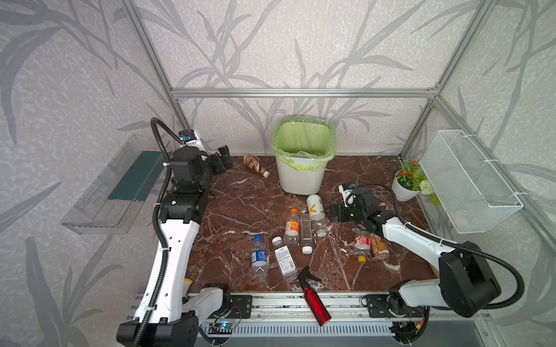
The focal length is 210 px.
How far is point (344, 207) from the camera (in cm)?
79.6
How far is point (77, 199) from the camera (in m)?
0.570
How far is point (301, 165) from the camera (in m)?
0.850
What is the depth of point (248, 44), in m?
0.840
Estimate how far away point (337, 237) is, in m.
0.924
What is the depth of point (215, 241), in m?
0.910
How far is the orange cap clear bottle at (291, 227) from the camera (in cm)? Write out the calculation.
Edges: (291, 208), (291, 246)
Actual size ≈ 17.3 cm
Apparent size = 246 - 208 = 38 px
Distance = focal length · actual size / apparent size = 210 · 17.3 / 38 = 95.6 cm
